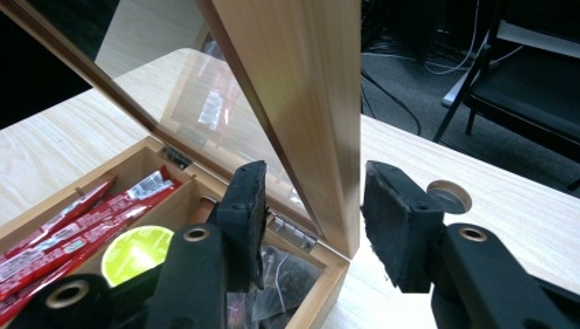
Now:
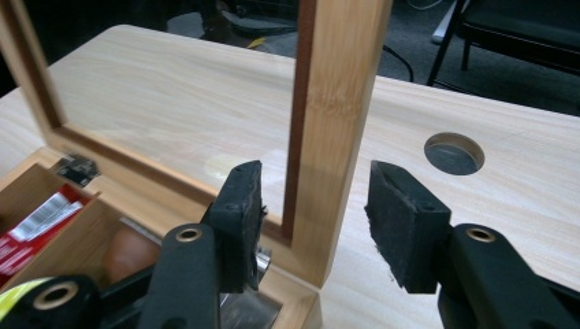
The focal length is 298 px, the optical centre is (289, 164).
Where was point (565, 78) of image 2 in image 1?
[558, 158]
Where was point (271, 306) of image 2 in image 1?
[317, 265]
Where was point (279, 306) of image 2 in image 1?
[323, 266]
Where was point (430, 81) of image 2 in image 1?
[435, 139]
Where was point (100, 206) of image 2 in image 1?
[194, 185]
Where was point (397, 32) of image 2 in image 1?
[411, 89]
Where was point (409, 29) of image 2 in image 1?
[422, 89]
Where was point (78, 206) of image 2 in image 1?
[171, 183]
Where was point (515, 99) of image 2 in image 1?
[510, 169]
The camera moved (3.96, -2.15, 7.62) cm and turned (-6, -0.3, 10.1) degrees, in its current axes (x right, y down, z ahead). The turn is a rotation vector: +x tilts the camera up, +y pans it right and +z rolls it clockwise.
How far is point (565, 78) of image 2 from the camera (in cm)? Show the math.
In image 1: (558, 158)
Lens distortion: small
With the camera's turn undone = (558, 158) rotated by (6, 0.3, -10.1) degrees = (557, 78)
Disparity in x = 557 - 565 = -8 px, too small to triangulate
Estimated depth ≈ 119.3 cm
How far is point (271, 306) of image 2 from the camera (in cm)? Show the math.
In image 1: (317, 265)
Lens distortion: small
With the camera's turn undone = (317, 265) rotated by (6, 0.3, -10.1) degrees = (332, 225)
Disparity in y = 225 - 306 = -81 px
Pixels from centre = 225 - 164 = 61 px
Depth = (focal length × move down - pixels from centre × move ahead) / disparity = (298 × (-2.15) - 61 × 7.62) / (-81) = (-640.7 - 464.82) / (-81) = -1105.52 / (-81) = 13.6 cm
